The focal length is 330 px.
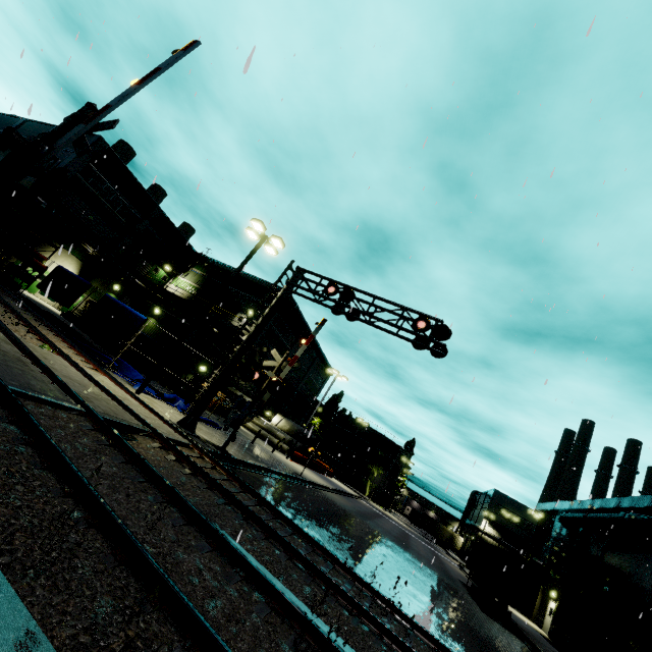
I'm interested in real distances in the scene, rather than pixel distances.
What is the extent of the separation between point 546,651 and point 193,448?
22251 millimetres

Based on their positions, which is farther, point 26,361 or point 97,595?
point 26,361

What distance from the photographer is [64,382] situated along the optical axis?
8.48m

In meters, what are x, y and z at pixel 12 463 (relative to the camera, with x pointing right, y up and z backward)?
(-4.27, -1.87, -4.45)

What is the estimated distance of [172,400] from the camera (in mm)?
18859

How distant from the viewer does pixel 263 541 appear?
7.52m

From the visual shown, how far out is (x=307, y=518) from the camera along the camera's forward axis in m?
13.5

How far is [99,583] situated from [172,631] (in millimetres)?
929

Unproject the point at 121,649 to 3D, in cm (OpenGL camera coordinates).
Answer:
(-175, -277, -279)

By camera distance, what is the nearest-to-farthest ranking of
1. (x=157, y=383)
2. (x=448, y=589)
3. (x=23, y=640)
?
(x=23, y=640), (x=448, y=589), (x=157, y=383)

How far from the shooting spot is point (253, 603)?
4.89 metres

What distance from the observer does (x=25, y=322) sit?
13.4m

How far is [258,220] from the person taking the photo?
16438mm

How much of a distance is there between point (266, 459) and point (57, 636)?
62.7ft

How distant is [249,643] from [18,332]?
13.6m

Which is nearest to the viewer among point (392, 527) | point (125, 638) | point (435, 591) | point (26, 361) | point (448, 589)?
point (125, 638)

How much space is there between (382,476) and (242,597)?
226 ft

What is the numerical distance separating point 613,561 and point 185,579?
3157 cm

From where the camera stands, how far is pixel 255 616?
4625mm

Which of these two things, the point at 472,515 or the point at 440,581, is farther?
the point at 472,515

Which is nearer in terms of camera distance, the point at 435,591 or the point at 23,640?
the point at 23,640

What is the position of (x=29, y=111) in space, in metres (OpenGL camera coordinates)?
(-1.83, 1.32, -2.01)

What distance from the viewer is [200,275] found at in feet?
138
